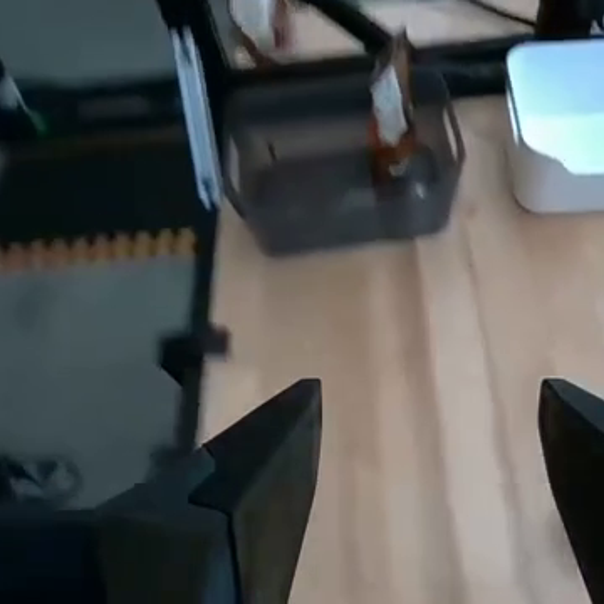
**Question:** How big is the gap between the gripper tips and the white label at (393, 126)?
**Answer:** Roughly 392 millimeters.

